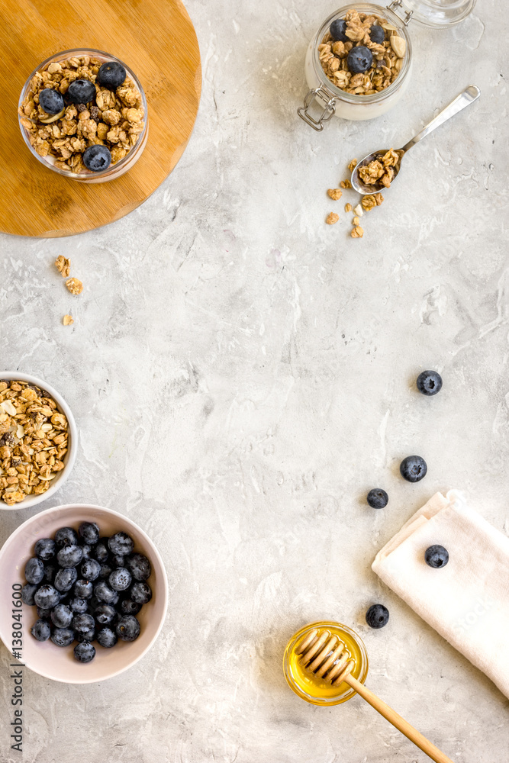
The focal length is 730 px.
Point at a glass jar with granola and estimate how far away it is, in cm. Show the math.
Location: (85, 116)
Endpoints: (45, 61), (123, 172)
Span in pixels = √((123 - 45)² + (172 - 61)²) = 136 px
Physical span ≈ 9.4 cm
Distance = focal length · physical span / span in pixels = 730 · 9.4 / 136 = 50.5 cm
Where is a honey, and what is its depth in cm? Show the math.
Location: (316, 684)
Endpoints: (293, 690), (359, 637)
Span in pixels = √((359 - 293)² + (690 - 637)²) = 85 px
Physical span ≈ 6.4 cm
Distance = focal length · physical span / span in pixels = 730 · 6.4 / 85 = 55.0 cm
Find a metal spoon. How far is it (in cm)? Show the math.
Location: (421, 135)
Endpoints: (355, 188), (478, 88)
Span in pixels = √((478 - 355)² + (188 - 88)²) = 159 px
Physical span ≈ 12.0 cm
Distance = focal length · physical span / span in pixels = 730 · 12.0 / 159 = 55.1 cm
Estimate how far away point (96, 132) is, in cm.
50.0
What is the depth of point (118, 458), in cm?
56.0
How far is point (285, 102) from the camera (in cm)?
55.3
